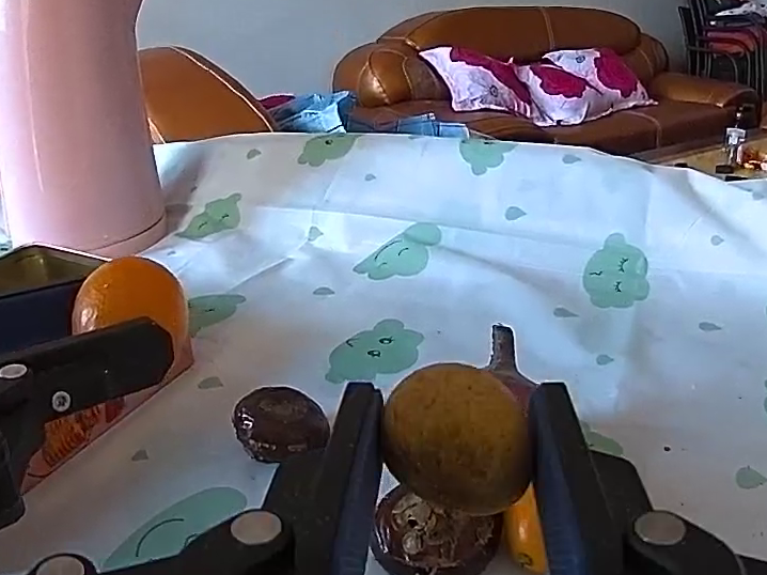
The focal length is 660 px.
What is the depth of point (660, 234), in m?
0.418
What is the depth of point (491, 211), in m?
0.462
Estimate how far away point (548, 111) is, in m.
2.663
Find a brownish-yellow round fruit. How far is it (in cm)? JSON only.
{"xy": [456, 439], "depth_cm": 10.7}
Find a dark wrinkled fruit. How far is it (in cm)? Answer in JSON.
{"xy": [279, 424], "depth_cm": 24.5}
